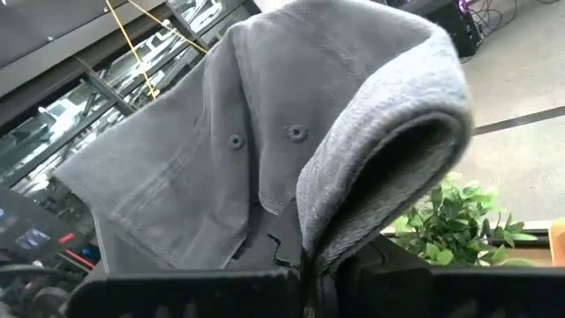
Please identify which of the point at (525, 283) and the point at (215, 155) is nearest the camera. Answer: Closer: the point at (525, 283)
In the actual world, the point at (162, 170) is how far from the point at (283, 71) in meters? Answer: It's about 0.088 m.
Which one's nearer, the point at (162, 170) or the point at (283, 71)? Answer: The point at (283, 71) is closer to the camera.
